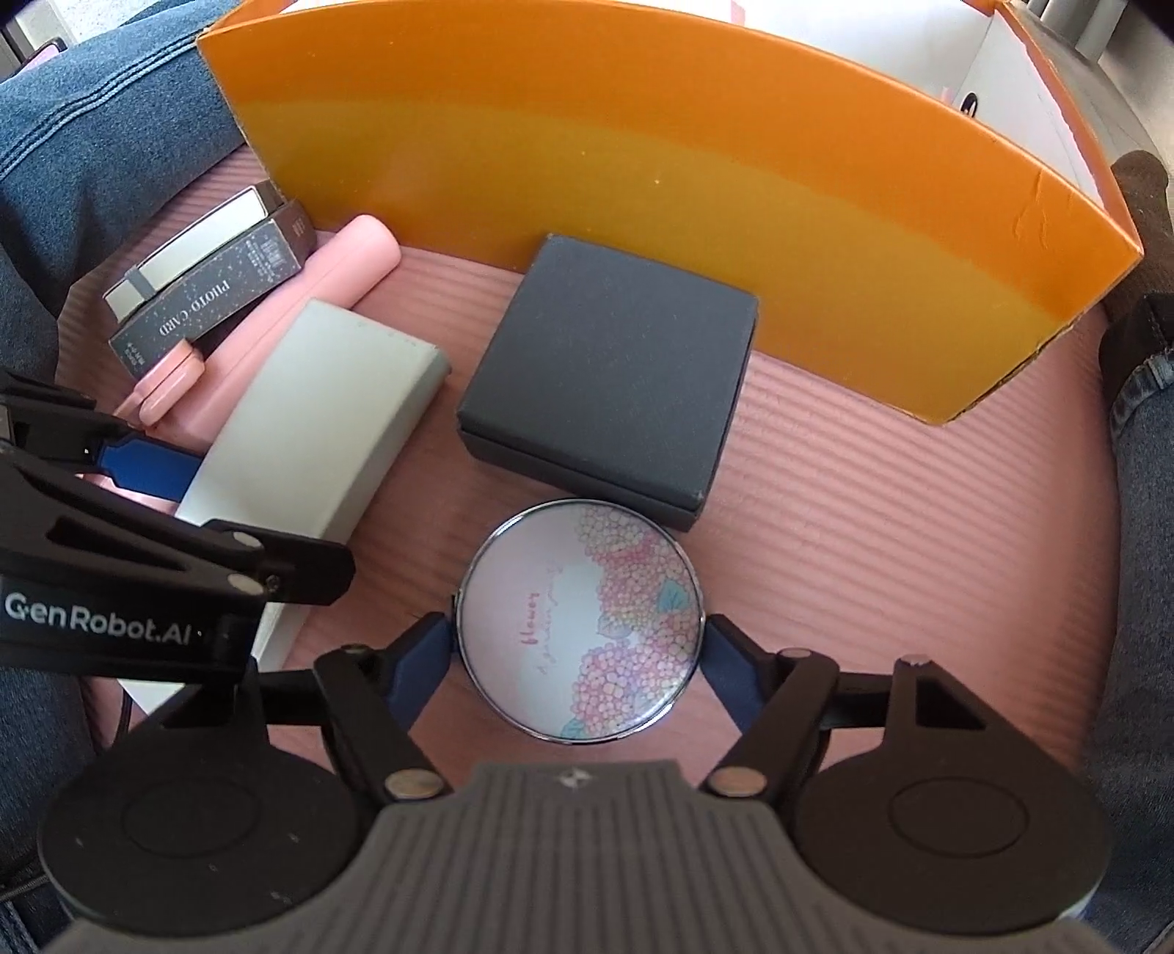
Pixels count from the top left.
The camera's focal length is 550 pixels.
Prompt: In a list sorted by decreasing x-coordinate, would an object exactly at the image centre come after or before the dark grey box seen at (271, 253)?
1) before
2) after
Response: 1

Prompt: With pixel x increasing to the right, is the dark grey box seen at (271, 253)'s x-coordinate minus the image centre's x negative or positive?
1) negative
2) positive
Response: 1

